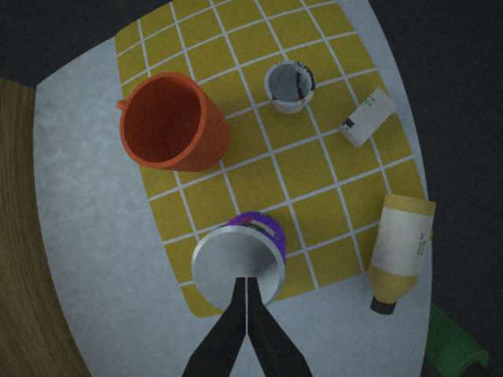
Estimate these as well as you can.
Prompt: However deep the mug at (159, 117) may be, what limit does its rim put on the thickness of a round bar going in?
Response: 8.0 centimeters

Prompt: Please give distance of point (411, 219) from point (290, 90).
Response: 19.6 centimeters

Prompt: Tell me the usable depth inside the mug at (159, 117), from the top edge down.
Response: 9.2 centimeters

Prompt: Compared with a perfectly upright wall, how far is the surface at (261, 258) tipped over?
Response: 90 degrees

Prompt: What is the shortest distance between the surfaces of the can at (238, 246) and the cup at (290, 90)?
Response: 11.3 centimeters

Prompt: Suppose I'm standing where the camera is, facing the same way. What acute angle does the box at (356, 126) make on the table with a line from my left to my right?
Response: 44 degrees

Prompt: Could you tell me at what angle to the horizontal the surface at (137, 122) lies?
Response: 90 degrees

